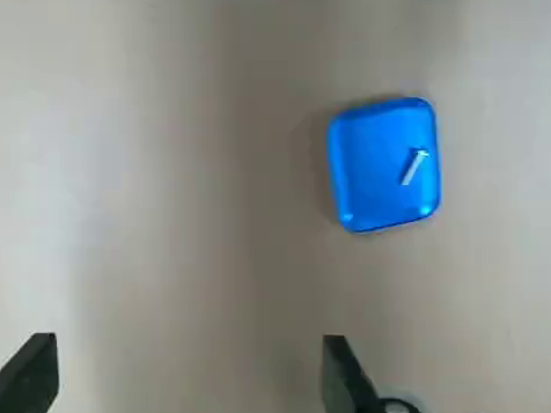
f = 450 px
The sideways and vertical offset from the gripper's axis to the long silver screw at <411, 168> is 16.4 cm right and 4.6 cm up.
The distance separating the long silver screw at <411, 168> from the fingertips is 27.8 cm.
